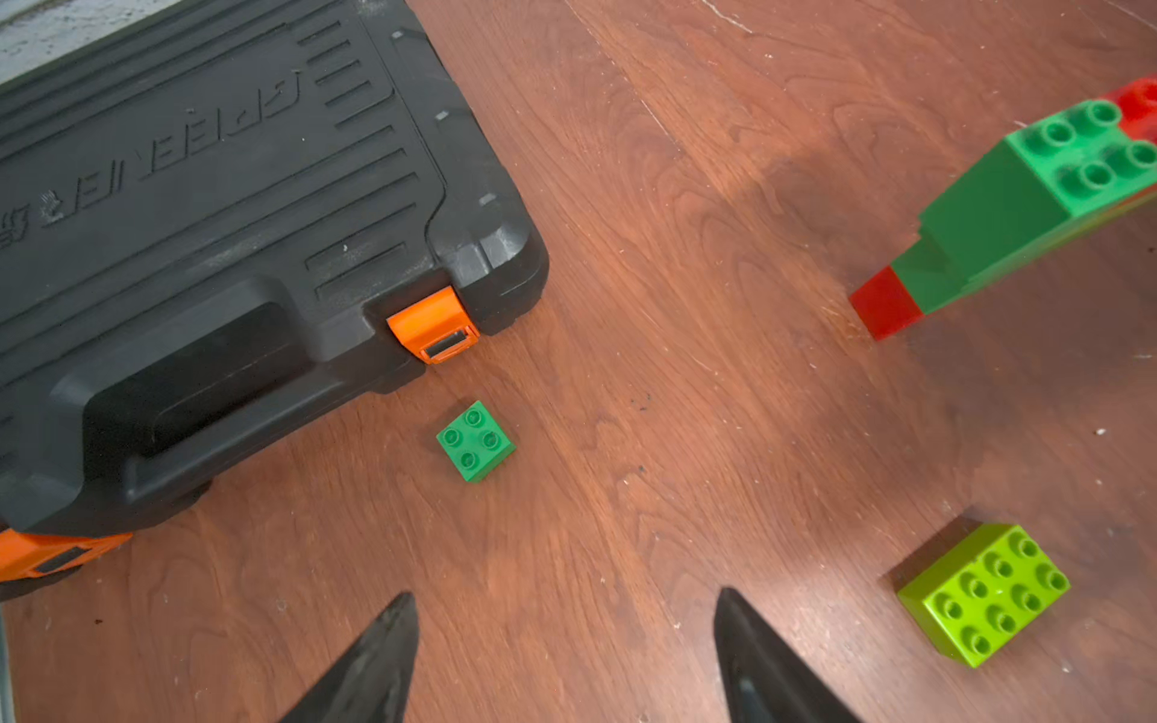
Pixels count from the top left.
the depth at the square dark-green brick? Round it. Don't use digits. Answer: twenty-four centimetres
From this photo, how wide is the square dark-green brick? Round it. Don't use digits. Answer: three centimetres
